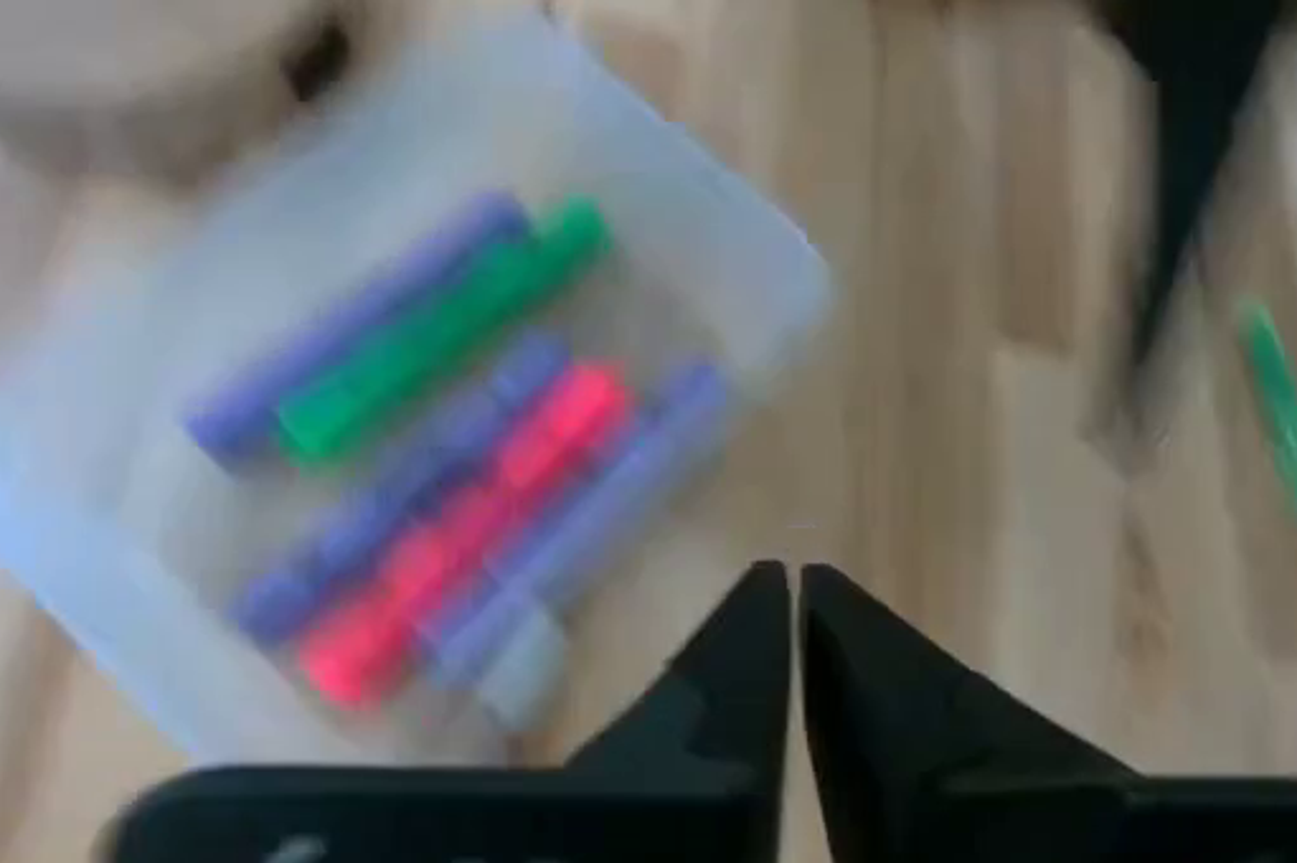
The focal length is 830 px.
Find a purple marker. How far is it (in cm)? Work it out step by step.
Position in the image: (232, 420)
Opposite edges: (203, 445), (513, 198)
Size in pixels = sqrt((513 - 203)^2 + (445 - 198)^2) = 396 px
Actual size ≈ 11.2 cm
Depth = focal length * actual size / size in pixels = 830 * 11.2 / 396 = 23.5 cm
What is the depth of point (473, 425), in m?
0.23
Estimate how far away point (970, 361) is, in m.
0.28
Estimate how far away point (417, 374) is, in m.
0.24
